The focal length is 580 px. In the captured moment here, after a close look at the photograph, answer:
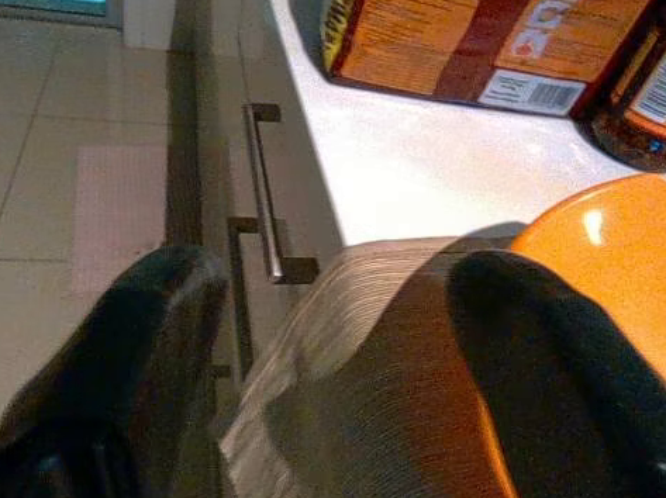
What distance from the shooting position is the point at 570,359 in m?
0.07

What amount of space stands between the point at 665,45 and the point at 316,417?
0.27m

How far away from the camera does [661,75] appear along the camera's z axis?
32.6 cm

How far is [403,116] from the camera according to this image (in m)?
0.34

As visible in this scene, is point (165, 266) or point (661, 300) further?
point (661, 300)

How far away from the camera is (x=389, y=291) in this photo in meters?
0.23

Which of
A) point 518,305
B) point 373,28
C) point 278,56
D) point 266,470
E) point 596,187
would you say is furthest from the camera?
point 278,56

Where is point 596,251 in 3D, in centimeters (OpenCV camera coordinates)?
(9.2, 0.1, 21.0)

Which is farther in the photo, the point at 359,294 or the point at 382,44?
the point at 382,44

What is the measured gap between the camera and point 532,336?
3.10 inches

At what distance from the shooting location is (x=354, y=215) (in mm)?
273

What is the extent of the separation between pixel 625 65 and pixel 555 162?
7.7cm

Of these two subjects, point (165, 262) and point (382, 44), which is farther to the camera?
point (382, 44)

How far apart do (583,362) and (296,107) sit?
297 mm

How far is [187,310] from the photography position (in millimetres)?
81

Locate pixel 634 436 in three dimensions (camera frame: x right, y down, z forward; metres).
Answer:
(0.031, 0.019, 0.062)

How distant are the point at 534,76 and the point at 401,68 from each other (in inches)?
3.21

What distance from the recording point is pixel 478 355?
9.7cm

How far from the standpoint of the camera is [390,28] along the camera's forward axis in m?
0.32

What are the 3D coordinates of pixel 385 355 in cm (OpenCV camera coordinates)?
(1.8, 3.8, 20.9)

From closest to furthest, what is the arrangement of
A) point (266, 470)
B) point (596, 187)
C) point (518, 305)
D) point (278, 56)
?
point (518, 305) < point (596, 187) < point (266, 470) < point (278, 56)

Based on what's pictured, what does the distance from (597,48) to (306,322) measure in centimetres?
24.3
